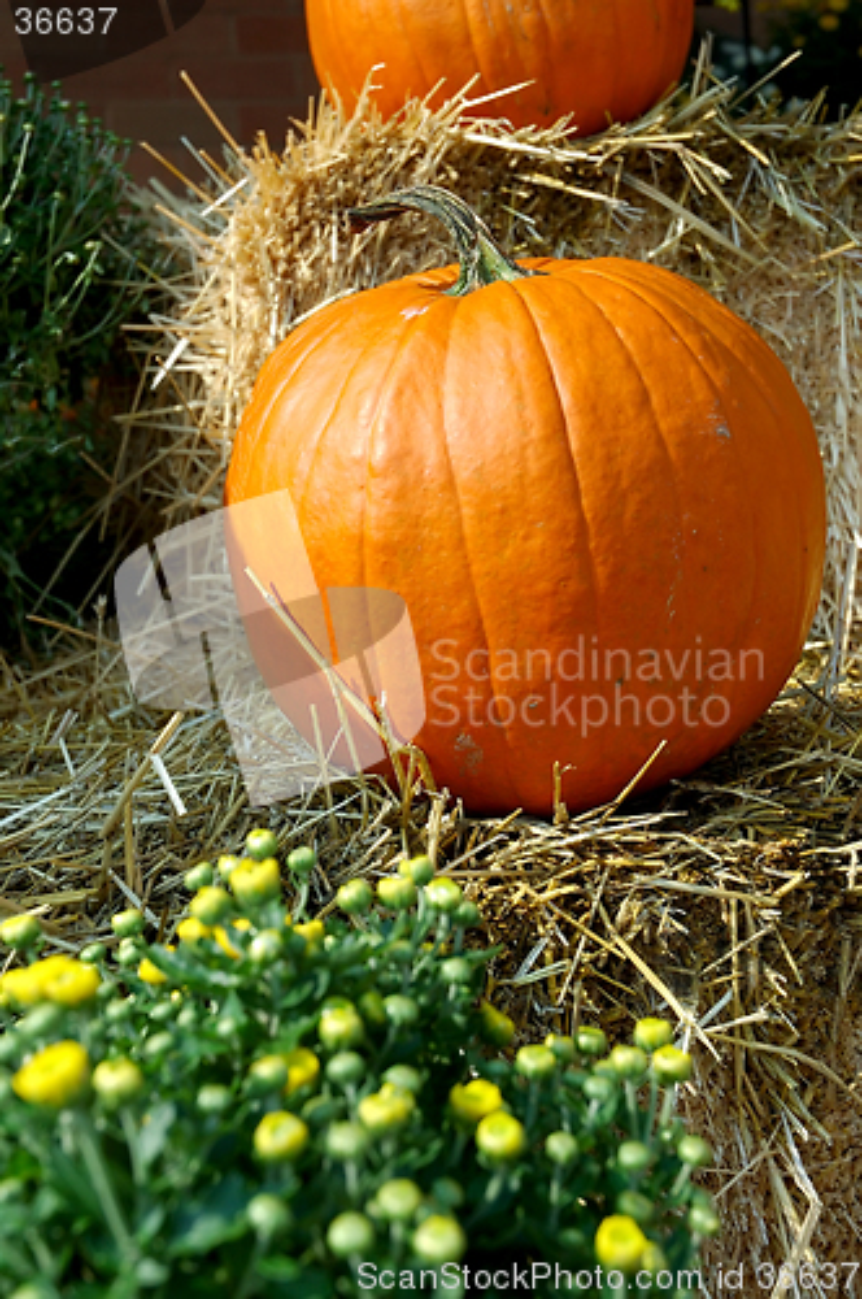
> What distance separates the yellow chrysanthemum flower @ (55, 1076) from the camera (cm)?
54.3 cm
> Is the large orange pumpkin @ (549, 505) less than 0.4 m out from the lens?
no
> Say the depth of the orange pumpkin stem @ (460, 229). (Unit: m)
0.960 m
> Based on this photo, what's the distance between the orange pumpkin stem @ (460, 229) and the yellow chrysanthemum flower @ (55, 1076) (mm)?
596 mm
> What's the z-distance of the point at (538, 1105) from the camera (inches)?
25.3 in
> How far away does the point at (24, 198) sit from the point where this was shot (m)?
1.209 m
